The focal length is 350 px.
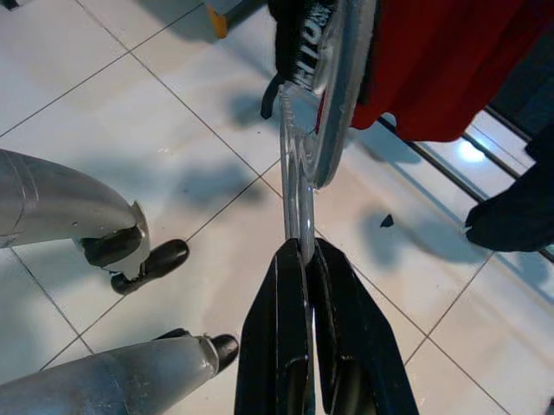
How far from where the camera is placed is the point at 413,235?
844 millimetres

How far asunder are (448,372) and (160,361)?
0.666m

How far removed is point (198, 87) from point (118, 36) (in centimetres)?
26.5

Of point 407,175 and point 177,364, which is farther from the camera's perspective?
point 407,175

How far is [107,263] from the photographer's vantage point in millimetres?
487

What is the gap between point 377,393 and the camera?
0.209ft

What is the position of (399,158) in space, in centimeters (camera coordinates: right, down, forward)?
(31.8, -11.3, 90.8)

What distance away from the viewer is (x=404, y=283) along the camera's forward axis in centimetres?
80.4

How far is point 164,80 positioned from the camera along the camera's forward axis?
90.9 centimetres

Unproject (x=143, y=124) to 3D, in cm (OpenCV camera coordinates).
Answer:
(-33.0, -19.4, 86.9)

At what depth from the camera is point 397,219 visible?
2.799 ft

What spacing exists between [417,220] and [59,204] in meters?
0.758

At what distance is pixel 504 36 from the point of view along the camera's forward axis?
517 mm

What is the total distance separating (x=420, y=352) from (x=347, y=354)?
81.1cm

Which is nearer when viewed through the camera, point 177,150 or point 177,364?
point 177,364

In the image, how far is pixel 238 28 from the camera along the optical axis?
982 millimetres

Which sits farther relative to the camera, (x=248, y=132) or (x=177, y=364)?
(x=248, y=132)

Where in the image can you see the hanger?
[299,190]
